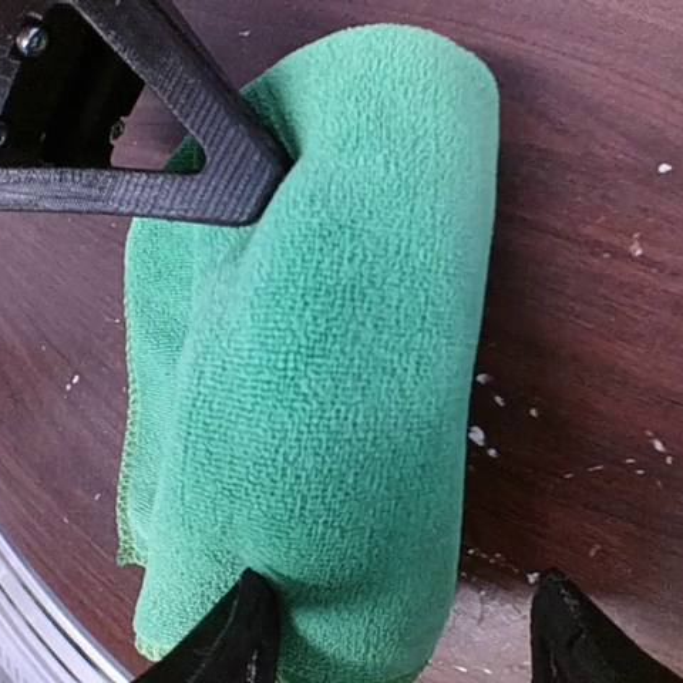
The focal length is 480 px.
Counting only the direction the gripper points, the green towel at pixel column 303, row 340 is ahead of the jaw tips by 0.016 meters.
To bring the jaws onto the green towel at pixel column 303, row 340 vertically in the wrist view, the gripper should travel 0.052 meters up.
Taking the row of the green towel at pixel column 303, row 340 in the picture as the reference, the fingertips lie below it.
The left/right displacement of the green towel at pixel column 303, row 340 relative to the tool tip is 0.018 meters to the left.
